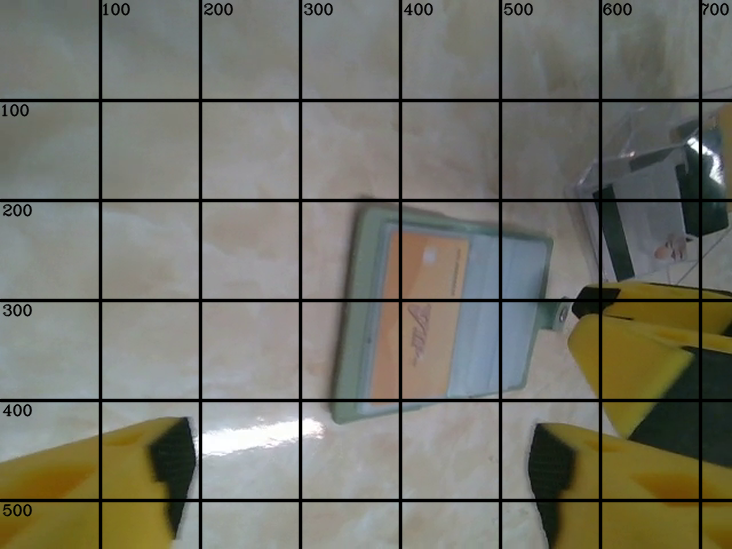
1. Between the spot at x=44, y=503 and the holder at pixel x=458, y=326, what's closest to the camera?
the spot at x=44, y=503
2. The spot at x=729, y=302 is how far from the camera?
18.6 cm
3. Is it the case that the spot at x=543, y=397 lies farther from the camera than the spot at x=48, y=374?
yes
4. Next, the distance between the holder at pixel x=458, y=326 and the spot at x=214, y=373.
13.1 cm
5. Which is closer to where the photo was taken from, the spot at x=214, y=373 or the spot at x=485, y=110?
the spot at x=214, y=373
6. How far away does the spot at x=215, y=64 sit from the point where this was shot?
16.1 cm
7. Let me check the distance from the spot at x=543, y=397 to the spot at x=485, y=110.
21.3 cm
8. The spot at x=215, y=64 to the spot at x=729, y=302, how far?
22.6 cm
